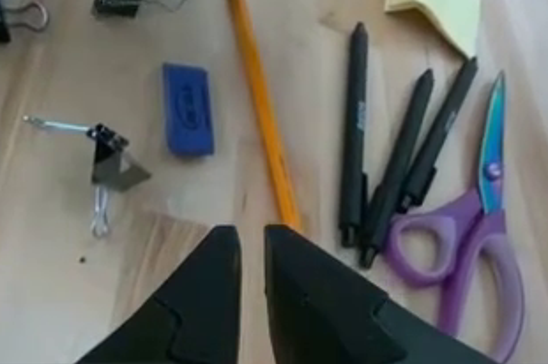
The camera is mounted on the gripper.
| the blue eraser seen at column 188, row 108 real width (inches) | 0.8 |
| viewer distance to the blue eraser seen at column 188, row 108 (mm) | 259 |
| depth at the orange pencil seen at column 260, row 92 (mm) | 283 |
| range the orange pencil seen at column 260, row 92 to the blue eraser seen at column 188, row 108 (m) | 0.044 |
